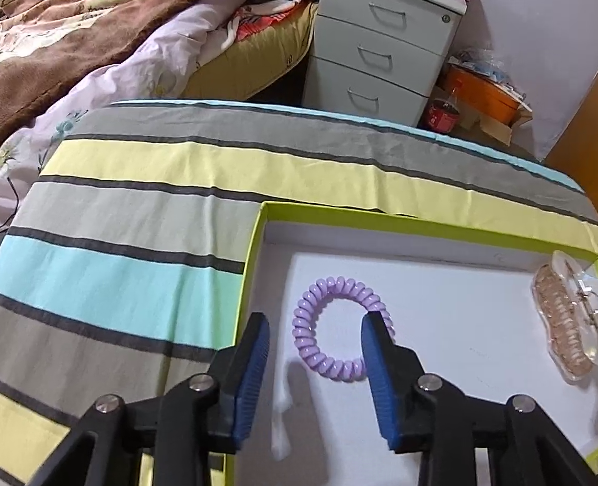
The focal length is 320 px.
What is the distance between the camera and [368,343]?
10.8 centimetres

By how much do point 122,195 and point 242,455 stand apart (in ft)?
0.575

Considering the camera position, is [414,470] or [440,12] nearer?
[414,470]

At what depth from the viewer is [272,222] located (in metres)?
0.172

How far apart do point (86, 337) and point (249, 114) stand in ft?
0.697

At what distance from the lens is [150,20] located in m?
0.475

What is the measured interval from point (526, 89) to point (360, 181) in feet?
4.237

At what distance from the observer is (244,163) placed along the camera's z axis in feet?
0.731

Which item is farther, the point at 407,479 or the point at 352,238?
the point at 352,238

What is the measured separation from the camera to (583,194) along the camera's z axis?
29.0 cm

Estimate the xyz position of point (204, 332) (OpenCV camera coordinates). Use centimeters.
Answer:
(-4.7, 4.5, 15.2)

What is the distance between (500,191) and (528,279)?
95mm

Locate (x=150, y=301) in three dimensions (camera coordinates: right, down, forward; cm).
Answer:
(-7.9, 3.1, 15.7)

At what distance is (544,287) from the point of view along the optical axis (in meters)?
0.177

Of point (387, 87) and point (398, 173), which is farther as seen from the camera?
point (387, 87)

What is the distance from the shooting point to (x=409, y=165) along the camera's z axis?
0.249 metres

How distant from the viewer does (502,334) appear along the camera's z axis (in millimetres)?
168

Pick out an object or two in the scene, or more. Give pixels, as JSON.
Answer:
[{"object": "purple coil hair tie", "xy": [304, 333]}, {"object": "bed", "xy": [32, 52]}]
